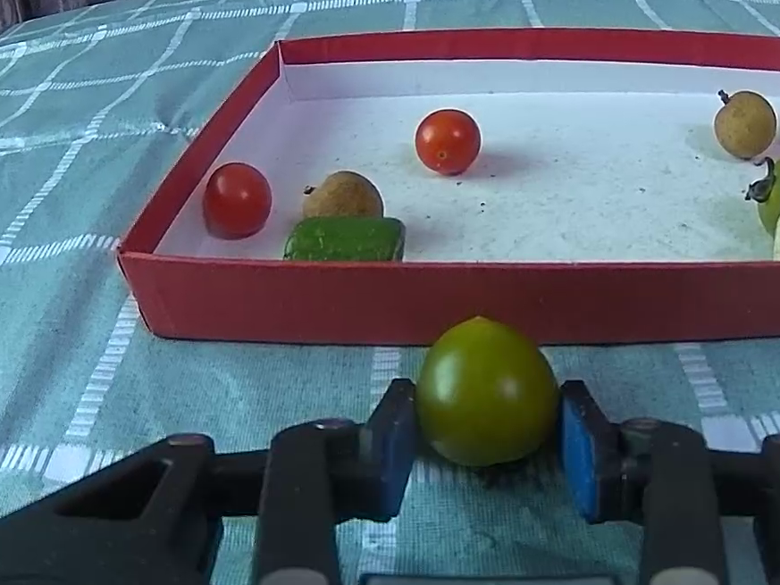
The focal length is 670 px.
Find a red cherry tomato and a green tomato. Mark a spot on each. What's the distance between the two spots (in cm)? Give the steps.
Red cherry tomato: at (447, 137), depth ≈ 26.0 cm
Green tomato: at (487, 391), depth ≈ 13.9 cm
Offset in the image plane ≈ 7.3 cm
Depth offset = 26.0 − 13.9 = 12.1 cm
Total distance = √(offset in the image plane² + depth offset²) = √(7.3² + 12.1²) = 14.1 cm
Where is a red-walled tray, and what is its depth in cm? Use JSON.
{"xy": [600, 218], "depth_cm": 24.6}
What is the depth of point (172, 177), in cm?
21.5
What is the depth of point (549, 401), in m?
0.14
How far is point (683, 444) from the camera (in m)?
0.10
